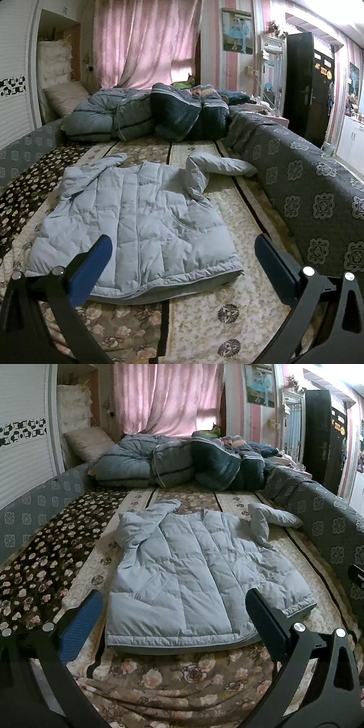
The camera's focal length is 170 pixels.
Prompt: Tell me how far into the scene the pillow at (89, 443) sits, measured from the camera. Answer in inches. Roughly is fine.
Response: I'd estimate 56 inches.

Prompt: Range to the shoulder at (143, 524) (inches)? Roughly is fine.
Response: 26 inches, roughly.

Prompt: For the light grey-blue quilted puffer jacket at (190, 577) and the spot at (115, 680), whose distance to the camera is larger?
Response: It's the light grey-blue quilted puffer jacket at (190, 577).

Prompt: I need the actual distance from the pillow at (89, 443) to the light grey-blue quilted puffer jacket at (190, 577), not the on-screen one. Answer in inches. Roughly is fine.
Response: 72 inches

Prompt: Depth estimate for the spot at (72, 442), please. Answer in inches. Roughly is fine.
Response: It's about 51 inches away.

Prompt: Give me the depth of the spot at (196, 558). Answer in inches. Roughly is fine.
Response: 22 inches, roughly.

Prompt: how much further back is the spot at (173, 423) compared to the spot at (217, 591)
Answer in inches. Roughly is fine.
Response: 50 inches behind.

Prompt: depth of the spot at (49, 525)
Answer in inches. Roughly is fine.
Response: 32 inches.

